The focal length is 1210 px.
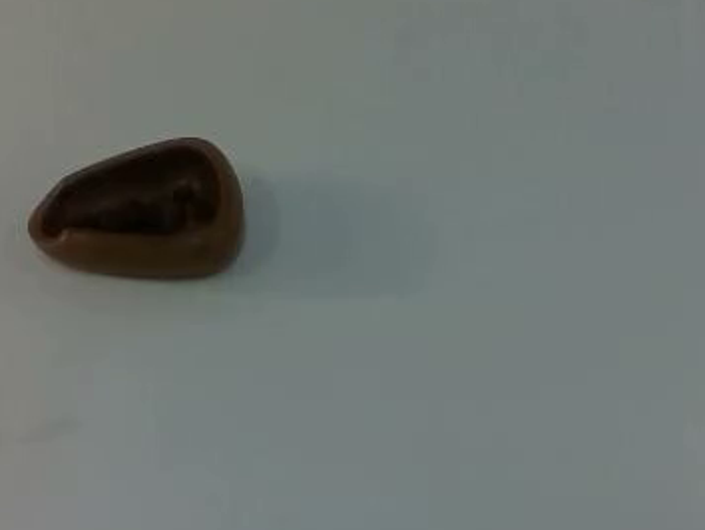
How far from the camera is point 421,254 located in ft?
1.80

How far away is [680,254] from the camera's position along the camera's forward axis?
539 mm

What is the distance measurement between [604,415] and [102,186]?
24.5cm

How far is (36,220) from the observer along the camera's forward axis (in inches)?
21.40

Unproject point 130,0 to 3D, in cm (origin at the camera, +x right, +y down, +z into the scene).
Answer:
(-12.4, -14.7, 69.9)

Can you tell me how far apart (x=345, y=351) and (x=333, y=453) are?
0.05 m

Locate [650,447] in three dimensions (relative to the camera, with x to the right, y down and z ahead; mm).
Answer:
(115, 71, 465)

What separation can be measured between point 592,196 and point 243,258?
0.539ft

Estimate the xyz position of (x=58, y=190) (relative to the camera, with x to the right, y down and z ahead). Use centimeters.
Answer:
(-13.1, -3.3, 55.0)

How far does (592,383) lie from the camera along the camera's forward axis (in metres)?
0.49

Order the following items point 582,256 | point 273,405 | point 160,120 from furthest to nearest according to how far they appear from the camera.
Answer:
point 160,120
point 582,256
point 273,405

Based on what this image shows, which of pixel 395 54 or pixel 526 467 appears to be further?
pixel 395 54

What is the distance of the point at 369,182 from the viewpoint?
1.911 feet

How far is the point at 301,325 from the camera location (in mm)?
519

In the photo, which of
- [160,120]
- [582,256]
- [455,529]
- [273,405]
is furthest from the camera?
[160,120]

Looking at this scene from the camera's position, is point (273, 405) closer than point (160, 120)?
Yes

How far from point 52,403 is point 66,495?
0.05 m

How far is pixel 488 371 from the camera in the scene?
49.6 centimetres

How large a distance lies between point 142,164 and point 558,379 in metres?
0.21

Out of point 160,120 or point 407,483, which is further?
point 160,120

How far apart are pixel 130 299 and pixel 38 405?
0.07 metres

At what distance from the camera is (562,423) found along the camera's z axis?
0.47 metres

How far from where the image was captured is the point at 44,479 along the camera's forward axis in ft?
1.53
